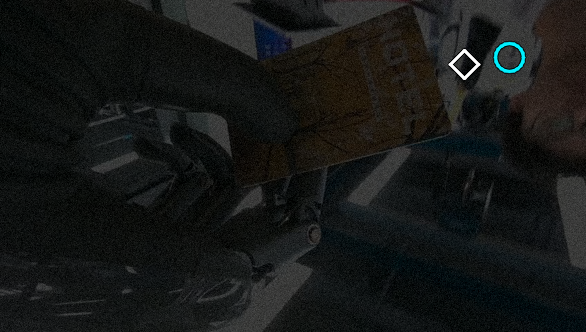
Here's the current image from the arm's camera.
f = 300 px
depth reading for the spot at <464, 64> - 1.70m
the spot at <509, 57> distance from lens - 1.56m
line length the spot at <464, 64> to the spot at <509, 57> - 0.21m
